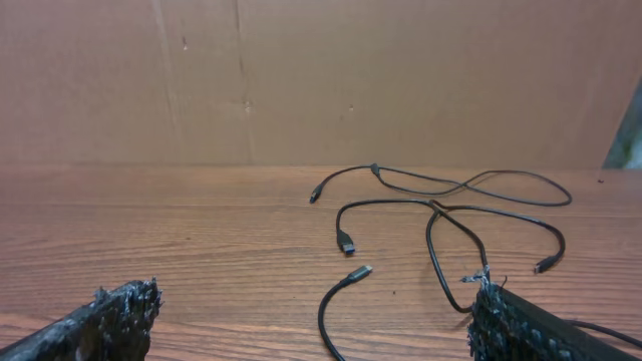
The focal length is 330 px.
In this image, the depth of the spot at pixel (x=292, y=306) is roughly 32.4 centimeters.
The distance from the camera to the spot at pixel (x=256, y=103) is 60.0 centimeters.
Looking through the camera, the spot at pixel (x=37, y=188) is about 57.6 centimeters away.
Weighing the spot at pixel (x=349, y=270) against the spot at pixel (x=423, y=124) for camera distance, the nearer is the spot at pixel (x=349, y=270).
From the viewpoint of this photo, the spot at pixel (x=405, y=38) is 53.4 centimeters away.
